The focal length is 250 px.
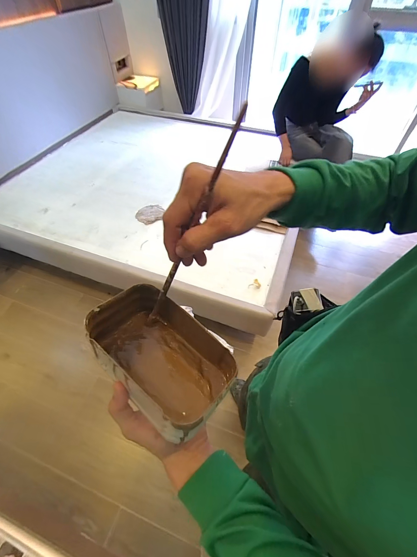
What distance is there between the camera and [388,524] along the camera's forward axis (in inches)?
7.33

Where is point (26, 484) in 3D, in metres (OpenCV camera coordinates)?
(-0.762, 0.860, 1.064)

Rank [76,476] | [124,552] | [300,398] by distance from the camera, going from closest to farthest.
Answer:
[300,398], [124,552], [76,476]

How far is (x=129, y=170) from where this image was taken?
1.894 metres

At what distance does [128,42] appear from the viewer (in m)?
2.064

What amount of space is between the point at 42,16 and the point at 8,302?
166.8 cm

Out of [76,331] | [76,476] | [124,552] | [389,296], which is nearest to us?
[389,296]

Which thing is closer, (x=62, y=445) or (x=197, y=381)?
(x=197, y=381)

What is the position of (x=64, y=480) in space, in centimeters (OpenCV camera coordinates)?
(-63.0, 88.5, 111.7)

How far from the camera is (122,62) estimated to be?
7.139 ft

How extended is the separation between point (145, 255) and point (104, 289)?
44.1 centimetres

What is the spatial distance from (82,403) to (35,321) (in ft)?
1.956

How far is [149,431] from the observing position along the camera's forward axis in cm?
29.3

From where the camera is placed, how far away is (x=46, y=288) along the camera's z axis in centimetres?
165.2

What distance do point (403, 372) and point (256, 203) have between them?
0.202 metres

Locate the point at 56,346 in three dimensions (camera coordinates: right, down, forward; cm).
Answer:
(-87.3, 38.9, 146.2)

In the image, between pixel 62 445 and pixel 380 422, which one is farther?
pixel 62 445

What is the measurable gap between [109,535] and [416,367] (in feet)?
4.412

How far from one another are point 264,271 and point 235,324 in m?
0.311

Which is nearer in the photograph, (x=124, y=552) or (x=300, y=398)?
(x=300, y=398)

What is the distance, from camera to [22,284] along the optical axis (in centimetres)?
166.0

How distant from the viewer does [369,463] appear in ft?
0.714

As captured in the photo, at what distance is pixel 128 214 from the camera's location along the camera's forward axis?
1.571 meters
